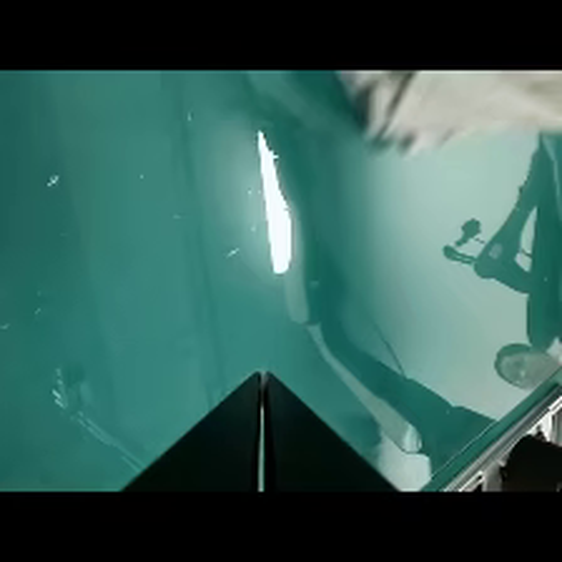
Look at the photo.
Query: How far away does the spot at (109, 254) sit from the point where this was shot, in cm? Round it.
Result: Around 34 cm.
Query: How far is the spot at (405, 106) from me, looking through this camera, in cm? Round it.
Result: 48 cm from the camera.
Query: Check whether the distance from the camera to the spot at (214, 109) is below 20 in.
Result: Yep
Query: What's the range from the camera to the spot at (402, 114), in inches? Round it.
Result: Its depth is about 19 in.
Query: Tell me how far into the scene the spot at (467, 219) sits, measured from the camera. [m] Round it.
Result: About 0.57 m.
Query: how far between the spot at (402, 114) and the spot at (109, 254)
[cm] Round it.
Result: Roughly 27 cm in a straight line.
